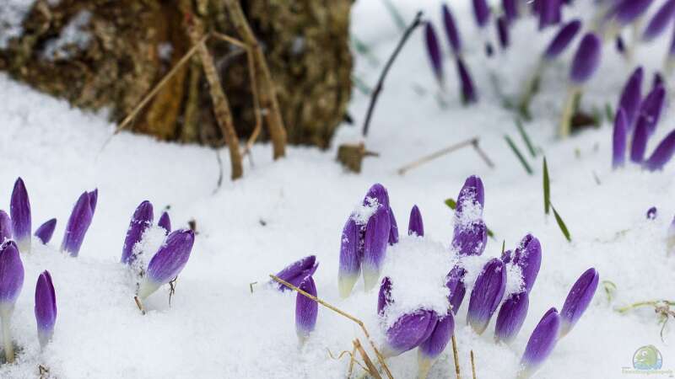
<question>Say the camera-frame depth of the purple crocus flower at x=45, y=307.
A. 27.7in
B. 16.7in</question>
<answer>B</answer>
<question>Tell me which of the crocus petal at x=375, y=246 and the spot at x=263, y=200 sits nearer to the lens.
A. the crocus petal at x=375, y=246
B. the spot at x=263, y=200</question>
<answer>A</answer>
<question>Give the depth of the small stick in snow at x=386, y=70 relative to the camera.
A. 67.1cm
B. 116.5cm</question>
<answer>A</answer>
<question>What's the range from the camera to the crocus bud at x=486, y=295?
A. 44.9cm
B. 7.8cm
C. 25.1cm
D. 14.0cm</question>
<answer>A</answer>
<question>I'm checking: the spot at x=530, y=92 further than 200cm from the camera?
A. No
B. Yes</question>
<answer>A</answer>
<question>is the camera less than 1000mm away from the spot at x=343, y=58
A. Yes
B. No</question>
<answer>A</answer>
